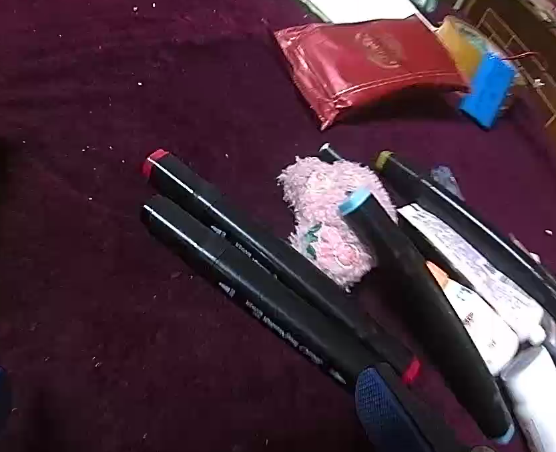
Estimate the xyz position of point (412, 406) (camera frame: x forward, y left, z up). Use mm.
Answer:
(91, -36, -43)

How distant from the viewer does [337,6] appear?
361 mm

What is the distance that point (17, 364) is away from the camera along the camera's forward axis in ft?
0.363

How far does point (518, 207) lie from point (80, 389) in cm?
33.0

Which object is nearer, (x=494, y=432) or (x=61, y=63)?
(x=494, y=432)

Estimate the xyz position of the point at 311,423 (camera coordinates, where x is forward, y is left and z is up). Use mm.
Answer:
(141, -16, -73)

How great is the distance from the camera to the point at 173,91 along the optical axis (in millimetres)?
215

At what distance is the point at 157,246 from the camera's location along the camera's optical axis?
6.21 inches

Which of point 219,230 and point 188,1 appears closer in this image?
point 219,230

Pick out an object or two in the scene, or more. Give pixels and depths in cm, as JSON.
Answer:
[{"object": "desk", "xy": [111, 20], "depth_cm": 23.9}]

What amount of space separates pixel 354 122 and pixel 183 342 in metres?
0.183

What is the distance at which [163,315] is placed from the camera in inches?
5.63

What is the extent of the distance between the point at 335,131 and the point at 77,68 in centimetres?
15.7

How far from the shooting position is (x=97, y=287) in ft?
0.454

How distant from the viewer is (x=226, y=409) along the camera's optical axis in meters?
0.133

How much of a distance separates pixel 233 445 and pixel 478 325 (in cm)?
12.2

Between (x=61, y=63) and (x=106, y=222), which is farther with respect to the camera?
(x=61, y=63)

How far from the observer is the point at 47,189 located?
0.152m
